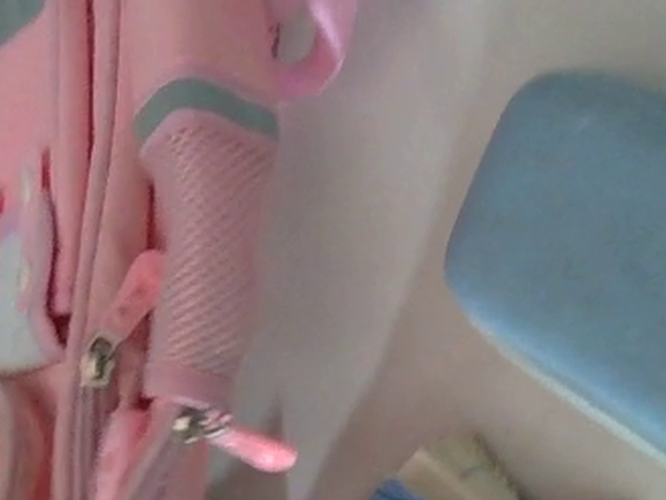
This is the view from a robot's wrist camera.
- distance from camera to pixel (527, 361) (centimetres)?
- About 21.0 cm.
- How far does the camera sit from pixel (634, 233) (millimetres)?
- It's 184 mm away.
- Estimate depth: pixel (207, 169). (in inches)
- 9.6 in or so.
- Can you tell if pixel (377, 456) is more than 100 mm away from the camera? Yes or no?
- Yes.
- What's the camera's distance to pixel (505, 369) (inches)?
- Looks like 9.9 in.
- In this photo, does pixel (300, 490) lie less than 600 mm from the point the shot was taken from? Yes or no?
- Yes.
